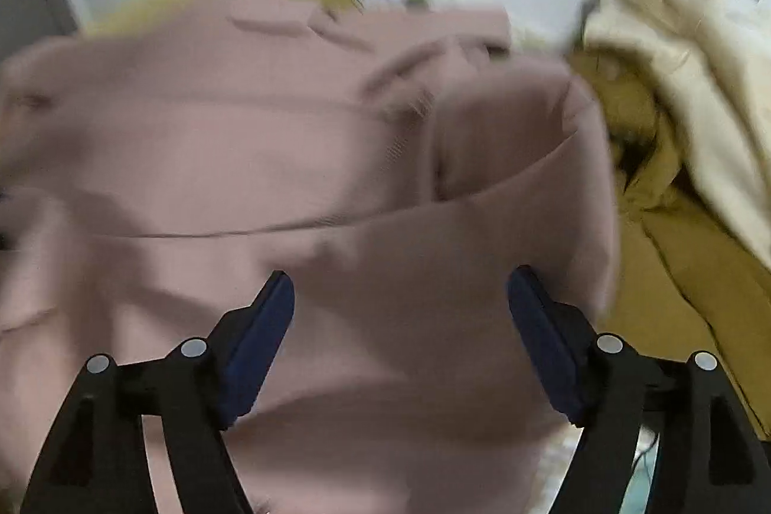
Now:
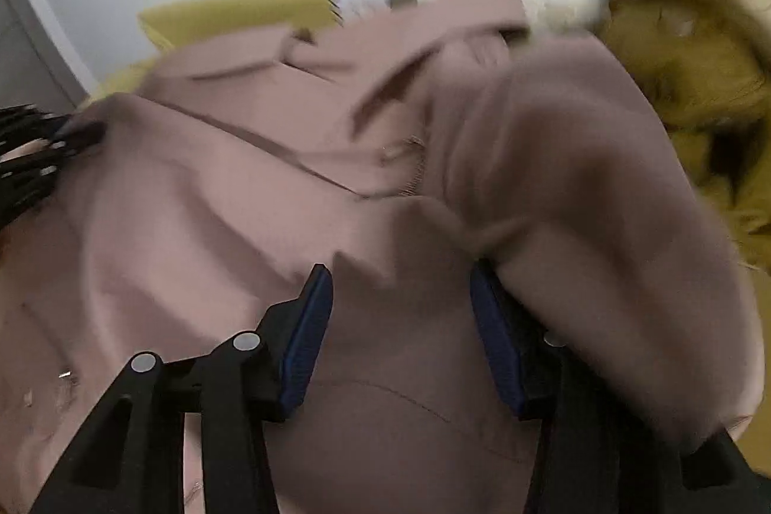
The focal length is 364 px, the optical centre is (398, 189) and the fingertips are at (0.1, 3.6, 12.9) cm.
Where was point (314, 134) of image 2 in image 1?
[333, 91]
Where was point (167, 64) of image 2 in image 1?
[202, 3]
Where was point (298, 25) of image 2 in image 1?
[325, 3]
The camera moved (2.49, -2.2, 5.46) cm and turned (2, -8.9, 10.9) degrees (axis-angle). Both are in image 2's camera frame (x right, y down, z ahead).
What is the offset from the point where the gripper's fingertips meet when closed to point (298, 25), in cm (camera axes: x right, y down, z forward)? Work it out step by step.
In image 1: (325, 3)
Lens distortion: too large to triangulate
Depth by eye ≈ 28.0 cm
Right of the camera ≈ -8.6 cm
Down from the camera ≈ -14.0 cm
Offset = (right, down, depth) − fingertips = (-8.6, -14.0, 28.0) − (0.1, 3.6, 12.9) = (-8.7, -17.6, 15.1) cm
Between the fingers? no
